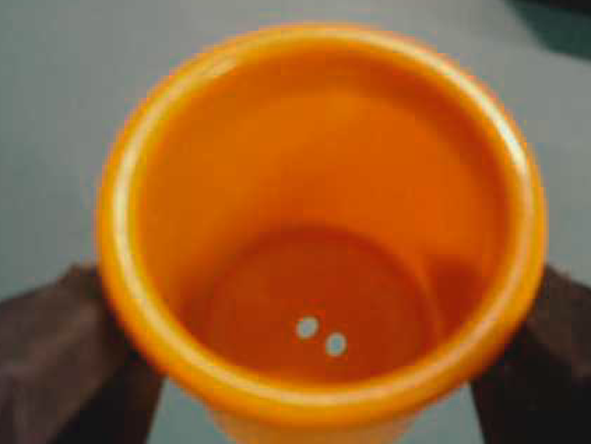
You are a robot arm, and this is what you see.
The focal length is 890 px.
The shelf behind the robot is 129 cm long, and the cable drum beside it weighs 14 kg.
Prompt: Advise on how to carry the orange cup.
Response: Keep it upright and grip gently.

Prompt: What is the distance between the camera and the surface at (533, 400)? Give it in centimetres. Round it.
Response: about 12 centimetres

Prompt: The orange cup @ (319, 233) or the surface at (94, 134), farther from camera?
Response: the surface at (94, 134)

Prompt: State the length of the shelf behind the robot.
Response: 129 cm

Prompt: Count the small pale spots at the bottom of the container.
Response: There are two small pale spots.

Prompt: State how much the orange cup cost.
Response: I can't tell the cup's price from the photo.

